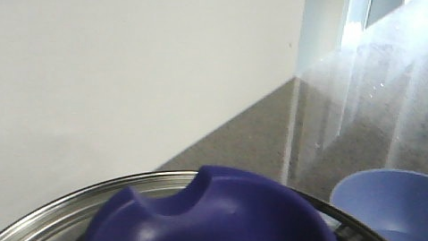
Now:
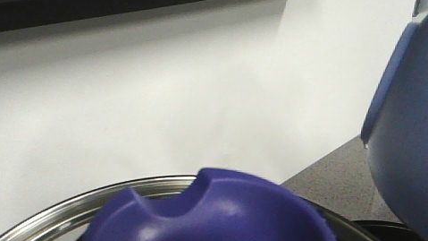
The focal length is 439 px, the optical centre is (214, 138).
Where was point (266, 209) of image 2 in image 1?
moved
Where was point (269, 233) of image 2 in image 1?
moved
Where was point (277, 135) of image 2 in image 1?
[142, 107]
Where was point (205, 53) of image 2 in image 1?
out of view
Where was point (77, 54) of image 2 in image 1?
out of view
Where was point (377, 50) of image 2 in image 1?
[271, 0]
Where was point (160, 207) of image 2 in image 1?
on the gripper
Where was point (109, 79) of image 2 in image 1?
out of view
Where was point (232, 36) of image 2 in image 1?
out of view
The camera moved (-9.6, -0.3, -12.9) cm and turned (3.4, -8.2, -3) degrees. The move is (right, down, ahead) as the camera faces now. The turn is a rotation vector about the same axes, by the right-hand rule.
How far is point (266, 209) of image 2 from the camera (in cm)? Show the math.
Same point in image 1: it moved, so can't triangulate
Estimated depth ≈ 11.7 cm
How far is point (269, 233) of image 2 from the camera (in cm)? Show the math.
Same point in image 1: it moved, so can't triangulate
Estimated depth ≈ 11.2 cm
